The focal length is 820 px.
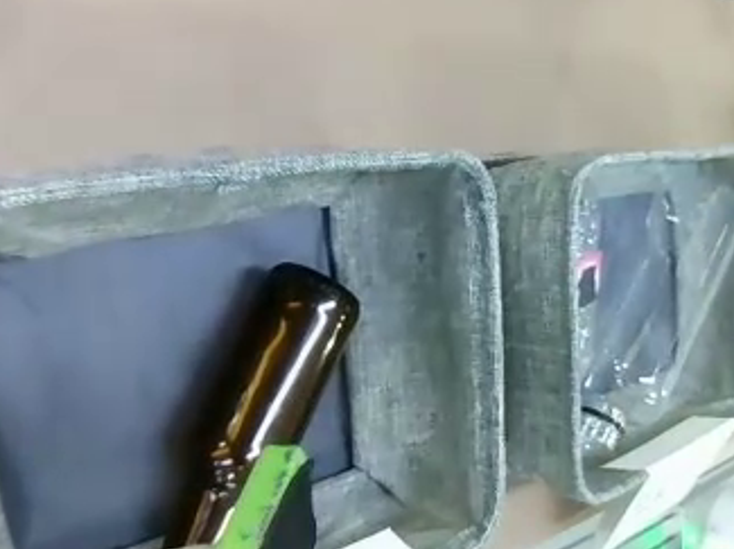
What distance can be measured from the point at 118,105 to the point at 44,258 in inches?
3.59

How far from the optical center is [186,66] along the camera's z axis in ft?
1.390

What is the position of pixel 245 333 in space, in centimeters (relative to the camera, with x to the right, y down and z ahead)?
(-6.4, 3.0, 42.3)

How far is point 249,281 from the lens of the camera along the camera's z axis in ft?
1.439

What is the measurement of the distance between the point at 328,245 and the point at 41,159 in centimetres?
16.7

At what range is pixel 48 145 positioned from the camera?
0.387 metres

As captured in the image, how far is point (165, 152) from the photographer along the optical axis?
0.419 m

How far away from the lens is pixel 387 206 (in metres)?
0.437

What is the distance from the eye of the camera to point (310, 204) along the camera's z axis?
451mm

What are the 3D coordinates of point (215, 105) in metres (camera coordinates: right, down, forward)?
(-0.083, -0.091, 0.433)

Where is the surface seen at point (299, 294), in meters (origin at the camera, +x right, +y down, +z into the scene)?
(-0.034, 0.010, 0.412)

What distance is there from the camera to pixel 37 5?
381mm

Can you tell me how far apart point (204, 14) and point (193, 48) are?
0.068ft

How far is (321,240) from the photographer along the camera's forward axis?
46.4cm

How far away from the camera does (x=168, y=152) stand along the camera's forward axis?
0.420m
